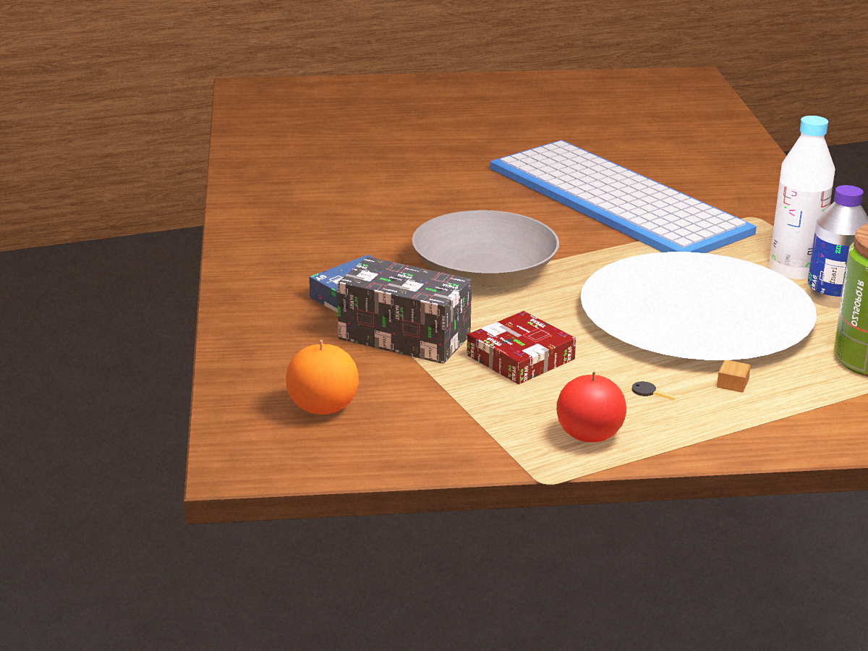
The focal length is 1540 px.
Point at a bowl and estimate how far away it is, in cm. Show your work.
Location: (486, 246)
Edge pixels: (414, 248), (558, 248)
Size in pixels = 558 - 414 = 144 px
Real size ≈ 16.8 cm
Depth = focal length * real size / size in pixels = 1540 * 16.8 / 144 = 179.7 cm
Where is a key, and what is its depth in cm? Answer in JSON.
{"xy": [649, 390], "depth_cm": 156.6}
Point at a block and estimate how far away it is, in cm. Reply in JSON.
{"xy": [733, 375], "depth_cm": 156.5}
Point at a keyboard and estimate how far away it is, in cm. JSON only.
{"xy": [623, 199], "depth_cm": 195.8}
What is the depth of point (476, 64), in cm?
396.4
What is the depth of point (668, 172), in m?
2.083
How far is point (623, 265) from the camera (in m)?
1.792
